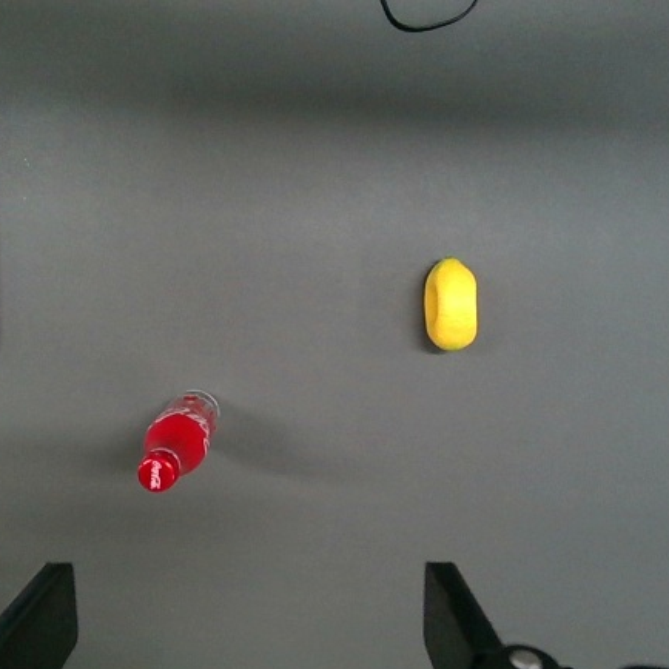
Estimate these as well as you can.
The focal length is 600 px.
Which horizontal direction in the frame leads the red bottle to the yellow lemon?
right
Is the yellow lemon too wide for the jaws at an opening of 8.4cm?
No.
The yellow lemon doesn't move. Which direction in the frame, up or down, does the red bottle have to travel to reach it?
up
